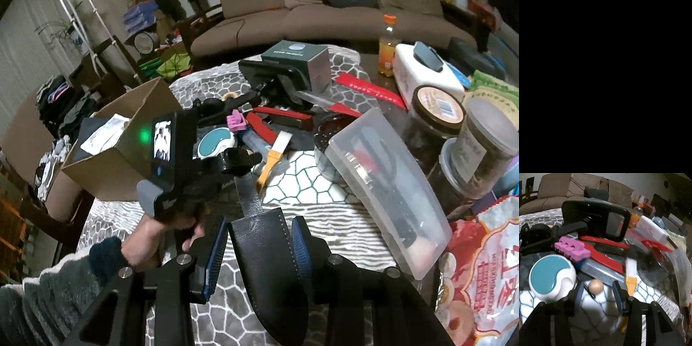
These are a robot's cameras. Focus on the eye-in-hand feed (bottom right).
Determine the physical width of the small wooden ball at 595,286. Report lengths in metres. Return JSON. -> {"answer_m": 0.02}
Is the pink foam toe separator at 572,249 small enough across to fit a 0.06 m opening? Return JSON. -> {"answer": true}
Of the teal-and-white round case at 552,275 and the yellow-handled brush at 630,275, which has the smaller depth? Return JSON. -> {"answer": "teal-and-white round case"}
